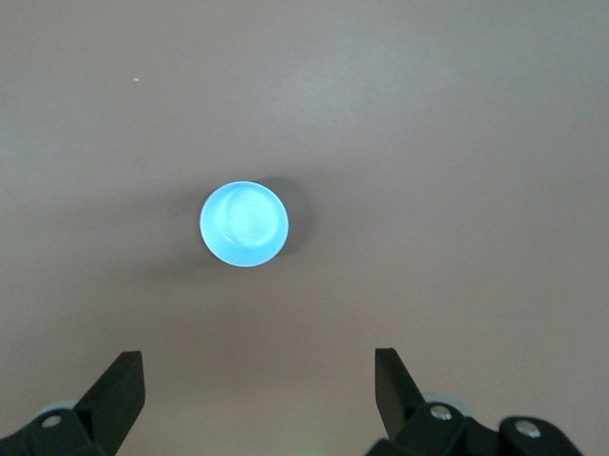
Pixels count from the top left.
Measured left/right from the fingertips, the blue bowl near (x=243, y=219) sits 5 cm left.
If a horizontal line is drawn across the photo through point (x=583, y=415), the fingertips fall above it.
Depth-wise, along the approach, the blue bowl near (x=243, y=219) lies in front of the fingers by 42 cm.
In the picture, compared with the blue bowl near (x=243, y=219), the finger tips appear lower.
